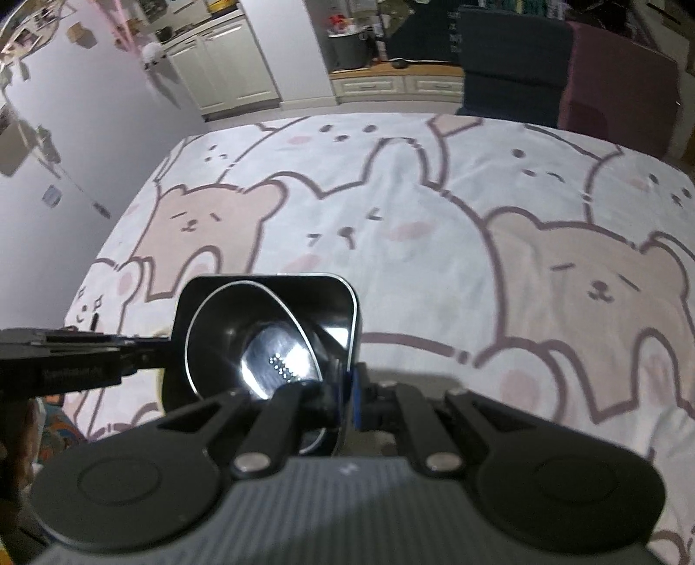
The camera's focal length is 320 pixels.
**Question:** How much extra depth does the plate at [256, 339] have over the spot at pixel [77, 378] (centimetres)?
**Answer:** around 7.6 centimetres

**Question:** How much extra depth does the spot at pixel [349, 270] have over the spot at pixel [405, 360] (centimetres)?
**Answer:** around 6.8 centimetres

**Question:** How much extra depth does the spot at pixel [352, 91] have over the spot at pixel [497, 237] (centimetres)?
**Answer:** around 158.3 centimetres

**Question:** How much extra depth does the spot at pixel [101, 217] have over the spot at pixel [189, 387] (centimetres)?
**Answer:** around 62.5 centimetres

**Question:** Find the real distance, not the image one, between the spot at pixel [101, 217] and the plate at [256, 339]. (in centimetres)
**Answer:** around 101.4 centimetres

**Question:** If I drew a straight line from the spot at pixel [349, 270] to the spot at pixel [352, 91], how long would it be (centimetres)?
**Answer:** around 210.1 centimetres

